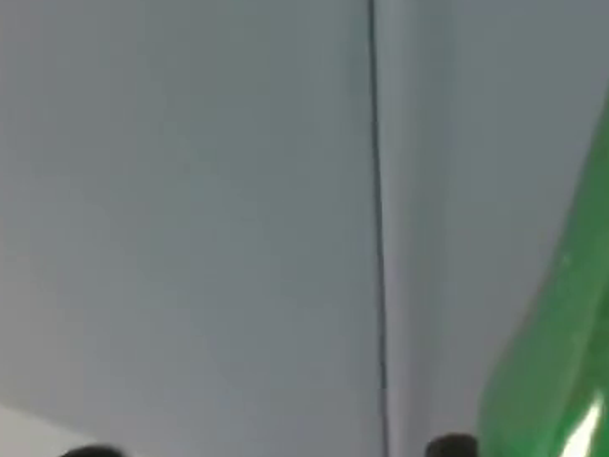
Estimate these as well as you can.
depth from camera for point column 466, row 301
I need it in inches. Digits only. 19.2
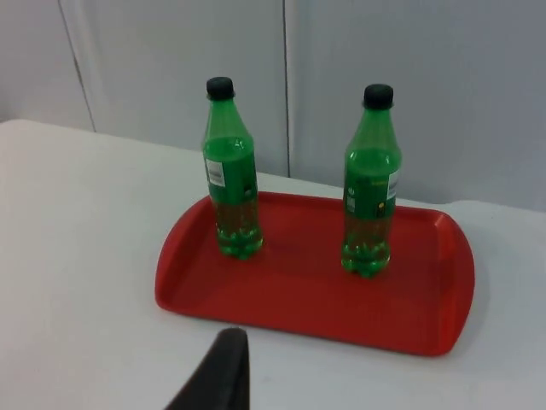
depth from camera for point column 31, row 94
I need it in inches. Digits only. 40.2
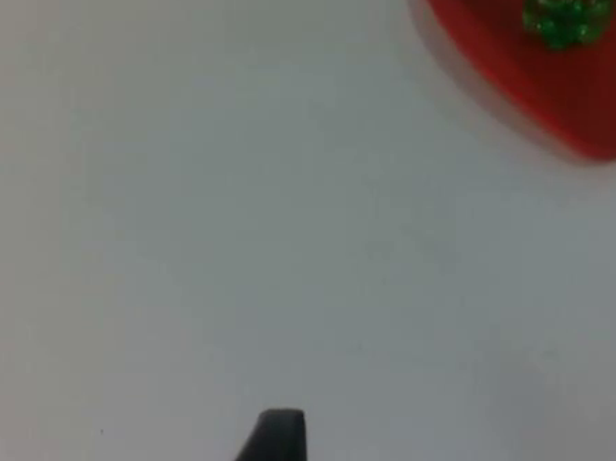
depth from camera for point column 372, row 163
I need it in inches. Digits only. 21.6
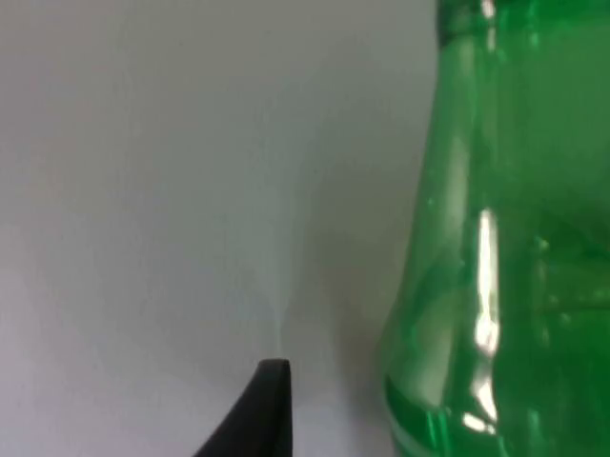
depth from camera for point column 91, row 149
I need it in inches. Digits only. 4.5
